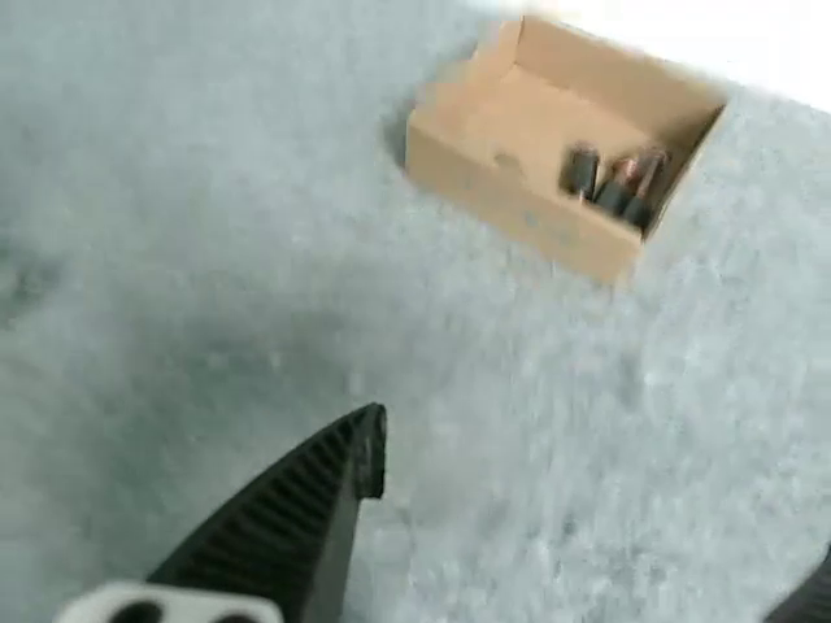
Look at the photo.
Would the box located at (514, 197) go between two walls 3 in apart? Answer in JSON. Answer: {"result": false}
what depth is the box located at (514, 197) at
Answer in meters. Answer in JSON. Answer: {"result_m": 0.332}
